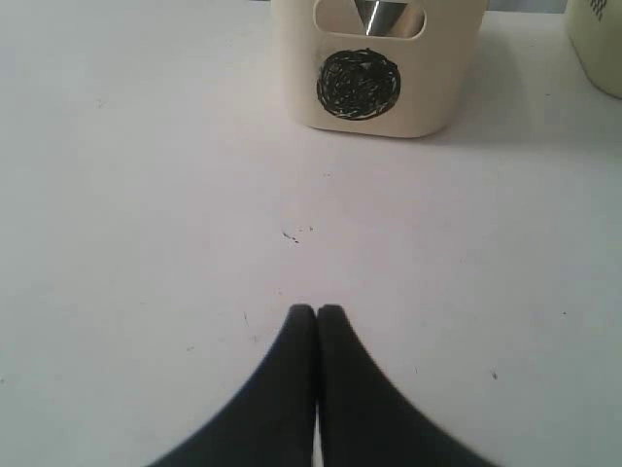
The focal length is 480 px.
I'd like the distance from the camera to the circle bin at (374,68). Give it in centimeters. From where the picture was taken, the circle bin at (374,68) is about 36.8cm away.
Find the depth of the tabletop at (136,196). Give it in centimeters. The tabletop at (136,196) lies at roughly 36.5cm from the camera.
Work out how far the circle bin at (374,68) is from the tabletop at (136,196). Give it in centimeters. The Euclidean distance from the circle bin at (374,68) to the tabletop at (136,196) measures 20.6cm.
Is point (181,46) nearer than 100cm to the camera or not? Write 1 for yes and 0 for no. 1
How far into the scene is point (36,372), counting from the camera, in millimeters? The range from the camera to point (36,372) is 255mm.
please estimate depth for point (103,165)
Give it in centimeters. In this image, the depth of point (103,165) is roughly 39.3cm.
